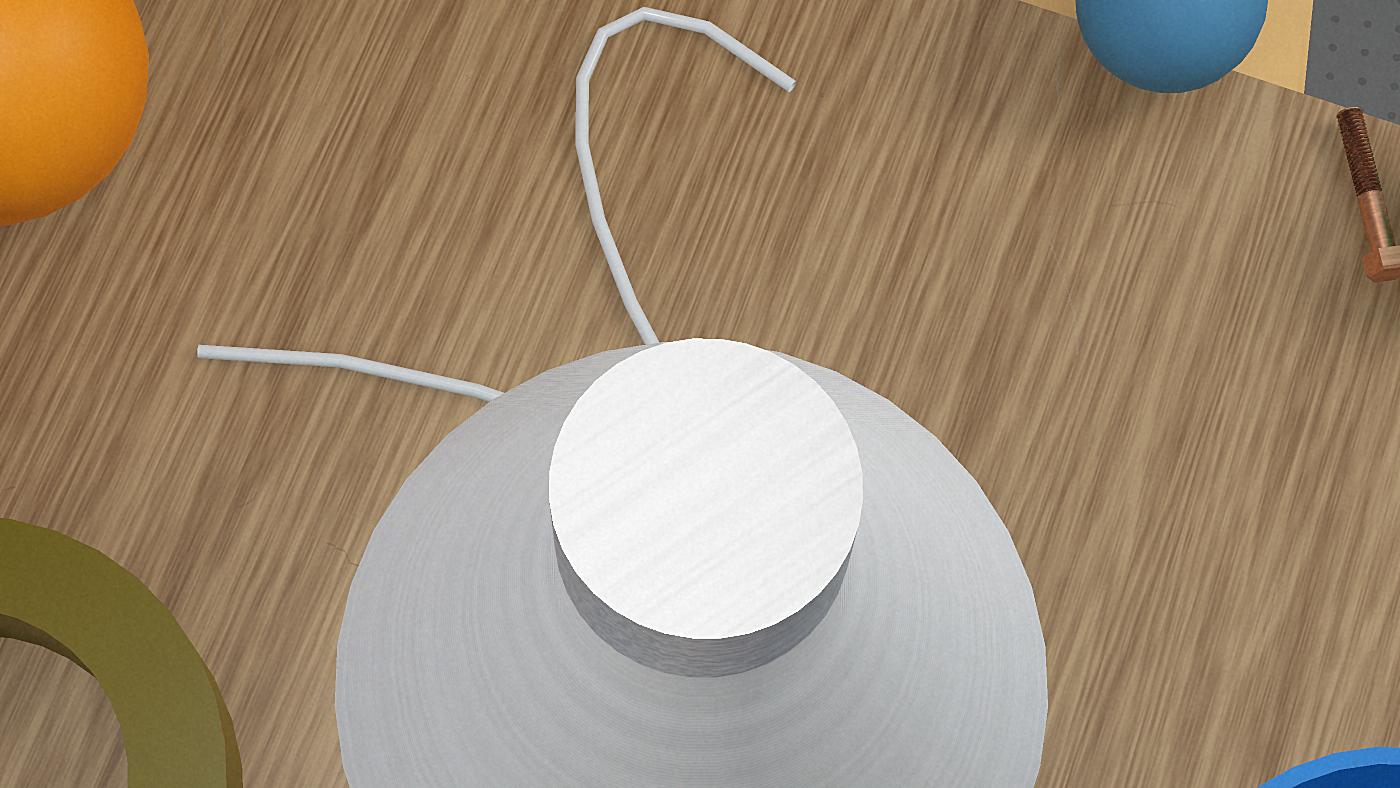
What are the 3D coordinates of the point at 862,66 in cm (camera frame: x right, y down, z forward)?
(3.8, -7.6, 61.2)

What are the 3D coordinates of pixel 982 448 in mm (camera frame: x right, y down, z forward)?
(62, 12, 582)

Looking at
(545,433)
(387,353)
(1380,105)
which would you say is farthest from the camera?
(1380,105)

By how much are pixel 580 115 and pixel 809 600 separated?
1.202 ft

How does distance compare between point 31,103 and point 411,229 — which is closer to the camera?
point 31,103

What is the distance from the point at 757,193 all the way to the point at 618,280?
0.039 meters

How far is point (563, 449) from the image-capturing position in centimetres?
25.3

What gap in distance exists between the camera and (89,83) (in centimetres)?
55.2

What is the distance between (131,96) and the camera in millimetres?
566

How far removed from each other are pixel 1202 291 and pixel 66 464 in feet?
0.836

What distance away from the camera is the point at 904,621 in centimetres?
28.7

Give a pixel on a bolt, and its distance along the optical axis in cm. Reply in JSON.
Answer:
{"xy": [1369, 198], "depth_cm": 59.5}

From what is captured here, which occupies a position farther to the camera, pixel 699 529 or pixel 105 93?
pixel 105 93

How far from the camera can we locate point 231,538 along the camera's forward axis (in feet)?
1.875

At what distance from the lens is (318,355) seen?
1.911 feet

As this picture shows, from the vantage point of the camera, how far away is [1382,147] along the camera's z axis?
1.994 ft

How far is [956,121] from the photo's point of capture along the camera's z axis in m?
0.608

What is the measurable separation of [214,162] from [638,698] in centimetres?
35.5
